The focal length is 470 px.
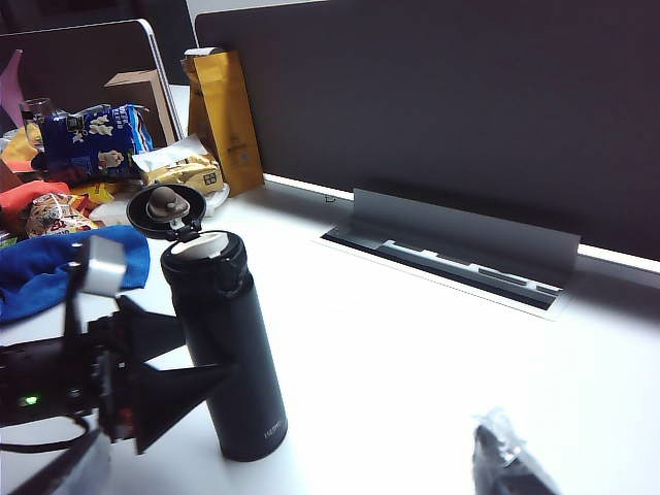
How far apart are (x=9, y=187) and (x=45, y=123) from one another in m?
0.14

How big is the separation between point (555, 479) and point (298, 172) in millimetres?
692

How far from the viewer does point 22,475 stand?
0.43 metres

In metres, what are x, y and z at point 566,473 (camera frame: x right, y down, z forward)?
(0.184, 0.182, 0.376)

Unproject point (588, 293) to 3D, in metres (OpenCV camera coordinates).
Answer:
(0.305, 0.057, 0.570)

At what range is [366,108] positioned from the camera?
745 millimetres

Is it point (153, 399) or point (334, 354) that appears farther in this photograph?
point (334, 354)

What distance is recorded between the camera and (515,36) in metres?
0.55

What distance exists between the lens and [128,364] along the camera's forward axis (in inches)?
12.79

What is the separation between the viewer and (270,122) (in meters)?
0.91

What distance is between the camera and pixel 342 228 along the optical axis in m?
0.79

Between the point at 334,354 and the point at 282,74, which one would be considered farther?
the point at 282,74

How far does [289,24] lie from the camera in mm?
769

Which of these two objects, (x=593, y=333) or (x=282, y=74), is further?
(x=282, y=74)

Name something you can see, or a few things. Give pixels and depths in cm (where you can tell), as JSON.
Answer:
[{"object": "thermos", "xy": [232, 361], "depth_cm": 35.9}, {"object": "cable tray", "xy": [455, 248]}, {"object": "yellow box", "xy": [225, 119], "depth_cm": 89.4}, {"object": "blue cloth", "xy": [52, 267], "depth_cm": 74.0}]

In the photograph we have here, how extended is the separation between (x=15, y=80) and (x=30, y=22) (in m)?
2.20

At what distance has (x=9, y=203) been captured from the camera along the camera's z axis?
814 mm

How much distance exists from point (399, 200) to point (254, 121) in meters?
0.38
